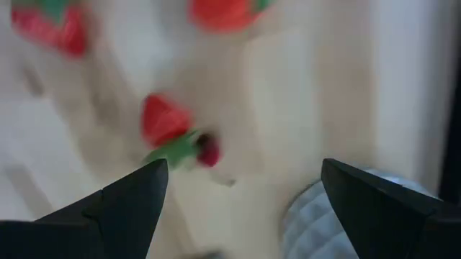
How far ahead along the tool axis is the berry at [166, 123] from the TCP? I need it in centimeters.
About 4.2 centimeters
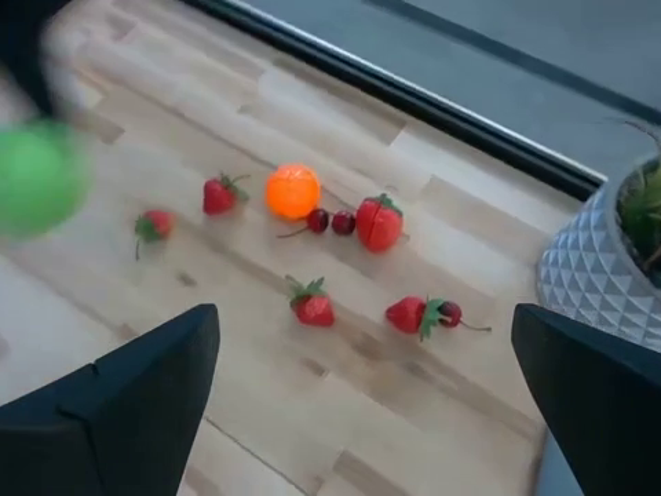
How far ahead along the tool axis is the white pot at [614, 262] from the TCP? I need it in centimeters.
About 17.5 centimeters
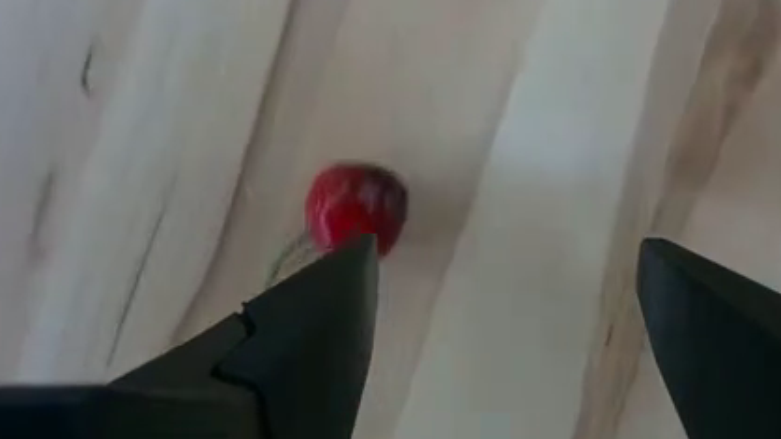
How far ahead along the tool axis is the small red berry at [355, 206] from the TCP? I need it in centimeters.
About 2.4 centimeters
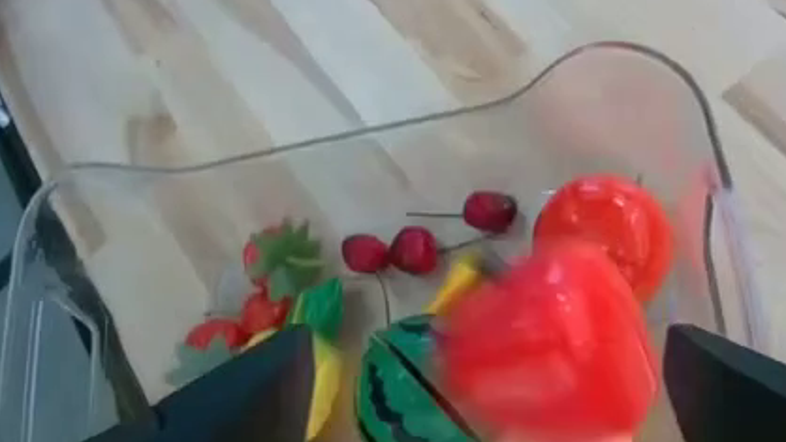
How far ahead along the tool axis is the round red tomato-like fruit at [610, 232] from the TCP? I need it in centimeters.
About 12.1 centimeters
